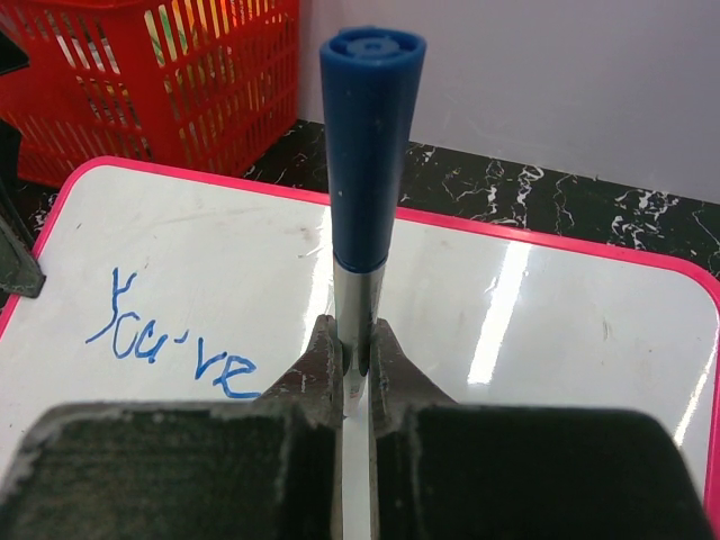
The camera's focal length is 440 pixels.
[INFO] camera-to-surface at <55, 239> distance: 262 millimeters
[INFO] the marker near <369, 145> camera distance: 57 millimeters
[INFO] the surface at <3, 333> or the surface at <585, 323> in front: the surface at <585, 323>
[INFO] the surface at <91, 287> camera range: 245 millimeters
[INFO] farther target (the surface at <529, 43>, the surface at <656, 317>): the surface at <529, 43>
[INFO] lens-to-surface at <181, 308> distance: 224 millimeters
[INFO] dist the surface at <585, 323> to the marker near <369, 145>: 154 millimeters
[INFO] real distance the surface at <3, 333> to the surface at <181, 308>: 116 millimeters
